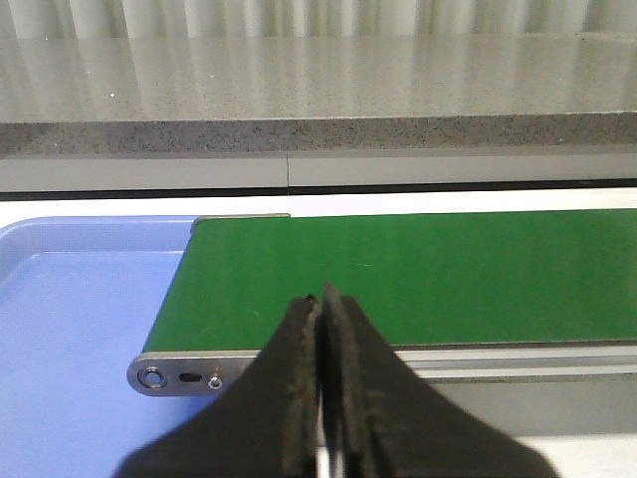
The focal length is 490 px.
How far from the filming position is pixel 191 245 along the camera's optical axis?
0.360 meters

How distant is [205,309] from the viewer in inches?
11.67

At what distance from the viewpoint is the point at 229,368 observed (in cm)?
26.2

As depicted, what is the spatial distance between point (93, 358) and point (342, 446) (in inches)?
12.79

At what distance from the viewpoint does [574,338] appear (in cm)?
27.1

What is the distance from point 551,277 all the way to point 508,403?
0.280ft

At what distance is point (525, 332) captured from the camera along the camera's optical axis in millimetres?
275

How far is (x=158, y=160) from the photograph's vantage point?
569 mm

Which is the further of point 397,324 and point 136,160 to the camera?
point 136,160

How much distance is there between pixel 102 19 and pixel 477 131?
81.8 cm

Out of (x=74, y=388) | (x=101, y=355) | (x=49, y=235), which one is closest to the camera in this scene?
(x=74, y=388)

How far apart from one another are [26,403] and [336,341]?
31.3 cm

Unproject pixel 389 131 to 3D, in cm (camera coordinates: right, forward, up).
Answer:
(7.9, 54.7, 9.7)

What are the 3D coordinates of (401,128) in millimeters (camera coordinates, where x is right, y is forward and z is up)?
(92, 546, 100)

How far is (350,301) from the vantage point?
0.356 feet

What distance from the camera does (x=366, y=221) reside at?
38.6cm

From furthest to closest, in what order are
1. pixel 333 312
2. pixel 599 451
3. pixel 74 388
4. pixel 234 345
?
pixel 74 388 > pixel 599 451 > pixel 234 345 > pixel 333 312

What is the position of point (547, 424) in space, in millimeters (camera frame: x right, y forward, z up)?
(138, 300, -124)

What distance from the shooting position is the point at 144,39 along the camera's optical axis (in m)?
1.002

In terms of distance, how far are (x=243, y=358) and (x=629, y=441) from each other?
9.34 inches

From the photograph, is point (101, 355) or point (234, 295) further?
point (101, 355)

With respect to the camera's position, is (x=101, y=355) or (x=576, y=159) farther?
(x=576, y=159)

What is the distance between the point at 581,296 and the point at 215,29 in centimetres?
90.4
